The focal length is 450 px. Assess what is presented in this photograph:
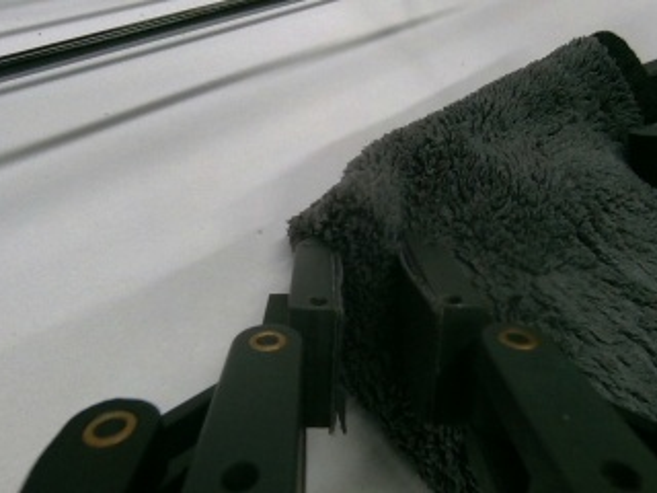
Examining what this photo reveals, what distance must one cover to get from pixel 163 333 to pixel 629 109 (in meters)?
0.154

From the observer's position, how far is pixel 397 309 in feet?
0.290

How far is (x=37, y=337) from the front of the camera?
0.092m

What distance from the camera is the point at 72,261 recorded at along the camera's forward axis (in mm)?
100

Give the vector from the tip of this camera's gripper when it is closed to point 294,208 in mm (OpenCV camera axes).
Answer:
(-18, -17, 10)

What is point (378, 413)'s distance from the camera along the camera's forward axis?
89mm

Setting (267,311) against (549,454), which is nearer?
(549,454)

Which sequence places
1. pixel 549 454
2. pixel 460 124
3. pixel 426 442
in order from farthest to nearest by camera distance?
pixel 460 124, pixel 426 442, pixel 549 454

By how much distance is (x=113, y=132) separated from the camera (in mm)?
117

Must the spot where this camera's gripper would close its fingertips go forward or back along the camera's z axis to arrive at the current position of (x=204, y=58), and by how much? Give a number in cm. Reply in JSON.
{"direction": "forward", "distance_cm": 2.4}

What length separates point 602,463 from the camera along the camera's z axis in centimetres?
4.6

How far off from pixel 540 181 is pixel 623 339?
39 mm

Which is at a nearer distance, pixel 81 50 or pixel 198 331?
pixel 198 331

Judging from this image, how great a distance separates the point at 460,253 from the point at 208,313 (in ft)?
0.195

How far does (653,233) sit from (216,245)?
114 millimetres

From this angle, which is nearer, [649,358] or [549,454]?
[549,454]

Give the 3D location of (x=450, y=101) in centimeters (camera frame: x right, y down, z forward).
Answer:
(4.4, -5.2, 16.1)

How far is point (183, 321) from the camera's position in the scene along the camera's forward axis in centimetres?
10.2

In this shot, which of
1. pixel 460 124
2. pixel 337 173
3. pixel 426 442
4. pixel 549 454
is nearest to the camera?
pixel 549 454

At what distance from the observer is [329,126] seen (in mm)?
139

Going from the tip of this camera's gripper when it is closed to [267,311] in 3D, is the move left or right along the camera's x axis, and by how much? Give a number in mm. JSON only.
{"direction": "left", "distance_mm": 20}

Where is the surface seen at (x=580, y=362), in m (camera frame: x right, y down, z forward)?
(0.051, 0.024, 0.091)

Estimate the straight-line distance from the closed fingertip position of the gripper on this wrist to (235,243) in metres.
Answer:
0.033

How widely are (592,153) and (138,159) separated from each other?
4.94 inches

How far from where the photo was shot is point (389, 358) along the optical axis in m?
0.089

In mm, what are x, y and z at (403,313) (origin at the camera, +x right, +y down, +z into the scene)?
(14, 13, 85)
